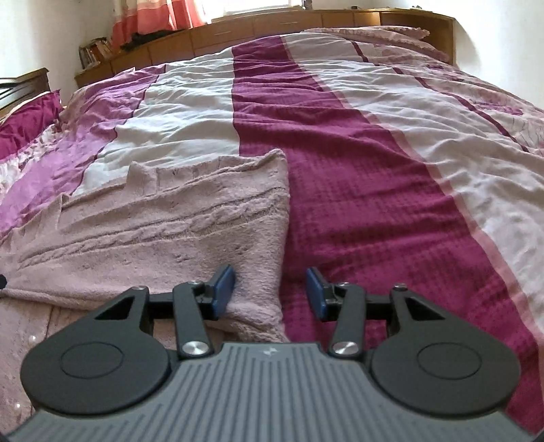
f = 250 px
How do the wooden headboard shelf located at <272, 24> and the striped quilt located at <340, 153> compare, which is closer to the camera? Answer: The striped quilt.
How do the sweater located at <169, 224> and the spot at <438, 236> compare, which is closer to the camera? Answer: The spot at <438, 236>.
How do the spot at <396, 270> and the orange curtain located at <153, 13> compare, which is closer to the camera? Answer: The spot at <396, 270>.
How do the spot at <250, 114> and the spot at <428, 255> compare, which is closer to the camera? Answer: The spot at <428, 255>.
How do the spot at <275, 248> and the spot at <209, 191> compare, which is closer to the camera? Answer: The spot at <275, 248>.
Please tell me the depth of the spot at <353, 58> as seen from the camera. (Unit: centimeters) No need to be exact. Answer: 64 cm.
